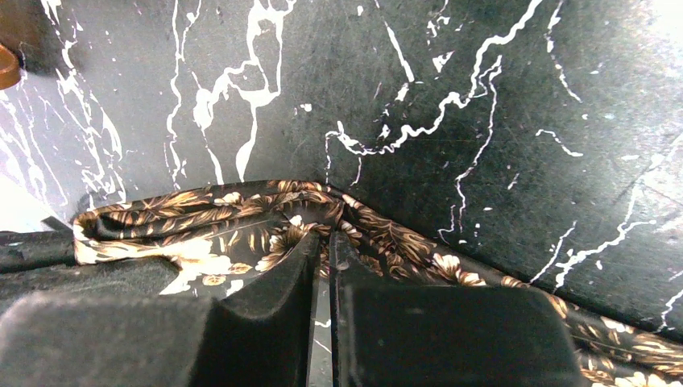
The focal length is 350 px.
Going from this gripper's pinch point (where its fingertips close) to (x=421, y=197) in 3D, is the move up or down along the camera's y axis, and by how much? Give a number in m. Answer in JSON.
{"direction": "up", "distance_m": 0.018}

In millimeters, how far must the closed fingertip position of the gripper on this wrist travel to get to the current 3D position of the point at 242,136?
58

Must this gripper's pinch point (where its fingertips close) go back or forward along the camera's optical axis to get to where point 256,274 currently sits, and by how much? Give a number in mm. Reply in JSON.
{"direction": "back", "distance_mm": 18}

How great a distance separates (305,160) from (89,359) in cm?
11.9

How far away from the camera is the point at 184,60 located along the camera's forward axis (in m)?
0.152

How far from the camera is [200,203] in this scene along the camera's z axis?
0.120m

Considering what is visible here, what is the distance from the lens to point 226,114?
0.154m

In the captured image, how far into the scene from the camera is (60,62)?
0.653 feet

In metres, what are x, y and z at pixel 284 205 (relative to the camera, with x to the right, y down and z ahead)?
(-0.022, 0.003, 0.134)

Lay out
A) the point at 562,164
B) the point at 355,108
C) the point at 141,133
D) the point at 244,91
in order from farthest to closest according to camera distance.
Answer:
the point at 141,133
the point at 244,91
the point at 355,108
the point at 562,164

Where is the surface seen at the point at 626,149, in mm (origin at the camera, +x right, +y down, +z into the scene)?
(74, -12, 91)

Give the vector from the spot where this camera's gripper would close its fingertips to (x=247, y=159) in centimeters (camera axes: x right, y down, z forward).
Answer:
(-3.6, -3.5, 1.2)

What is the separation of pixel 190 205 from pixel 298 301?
0.054 metres

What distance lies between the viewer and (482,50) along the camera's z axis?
0.096 meters

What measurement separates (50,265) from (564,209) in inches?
5.99

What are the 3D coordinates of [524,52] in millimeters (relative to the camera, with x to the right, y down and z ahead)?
(48, -38, 91)

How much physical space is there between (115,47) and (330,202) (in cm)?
13.3

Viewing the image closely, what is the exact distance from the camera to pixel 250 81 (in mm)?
139

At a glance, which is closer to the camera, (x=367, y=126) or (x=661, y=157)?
(x=661, y=157)

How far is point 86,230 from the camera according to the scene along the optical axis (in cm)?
10.1

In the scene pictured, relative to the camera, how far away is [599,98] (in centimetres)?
8.8

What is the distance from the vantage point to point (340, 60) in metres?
0.117

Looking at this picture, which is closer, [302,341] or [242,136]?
[302,341]

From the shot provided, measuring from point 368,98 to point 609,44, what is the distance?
0.216ft

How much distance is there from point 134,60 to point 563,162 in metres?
0.185

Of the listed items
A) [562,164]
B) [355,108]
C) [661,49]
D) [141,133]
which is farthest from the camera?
[141,133]
